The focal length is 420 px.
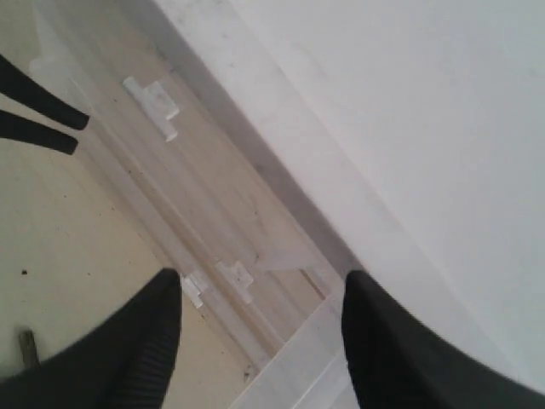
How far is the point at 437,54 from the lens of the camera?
16.1 centimetres

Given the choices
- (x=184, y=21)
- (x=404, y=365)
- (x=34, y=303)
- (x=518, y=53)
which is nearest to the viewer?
(x=404, y=365)

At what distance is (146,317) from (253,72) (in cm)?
7.6

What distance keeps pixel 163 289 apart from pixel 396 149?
0.295ft

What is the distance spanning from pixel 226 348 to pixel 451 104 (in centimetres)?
26.7

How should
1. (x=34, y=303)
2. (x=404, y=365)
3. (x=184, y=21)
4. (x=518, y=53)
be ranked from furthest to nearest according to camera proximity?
1. (x=34, y=303)
2. (x=518, y=53)
3. (x=184, y=21)
4. (x=404, y=365)

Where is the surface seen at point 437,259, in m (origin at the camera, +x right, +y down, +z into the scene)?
(0.055, 0.024, 0.140)

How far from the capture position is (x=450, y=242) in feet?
0.472

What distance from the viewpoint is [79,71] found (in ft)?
0.776

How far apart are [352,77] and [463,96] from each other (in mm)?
48

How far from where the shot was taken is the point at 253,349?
13.74 inches

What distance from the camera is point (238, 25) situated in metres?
0.129

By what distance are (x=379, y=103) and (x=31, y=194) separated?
285mm

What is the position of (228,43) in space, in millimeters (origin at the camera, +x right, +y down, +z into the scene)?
(-13, -43, 126)

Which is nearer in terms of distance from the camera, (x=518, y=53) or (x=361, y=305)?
(x=361, y=305)

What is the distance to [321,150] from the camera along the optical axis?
12.9 centimetres

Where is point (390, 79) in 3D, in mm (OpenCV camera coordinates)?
(42, -38, 150)

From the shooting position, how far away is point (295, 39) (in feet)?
0.456

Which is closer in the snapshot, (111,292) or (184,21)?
(184,21)

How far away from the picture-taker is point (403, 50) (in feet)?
0.510

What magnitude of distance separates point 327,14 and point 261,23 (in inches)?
1.02

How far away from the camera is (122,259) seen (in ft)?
1.095

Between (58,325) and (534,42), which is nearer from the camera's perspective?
(534,42)
